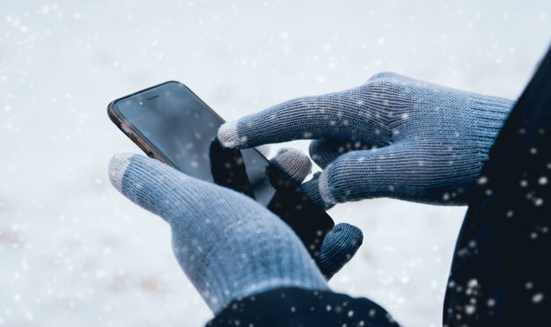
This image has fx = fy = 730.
Q1. Would the blue knitted glove located at (385, 139) make it through a 200 millimetres-wide passage? Format: JSON
A1. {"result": true}

Q2. Please tell me the depth of the blue knitted glove located at (385, 139) as seen from the camera. In mm, please. Format: JSON
A2. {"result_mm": 503}

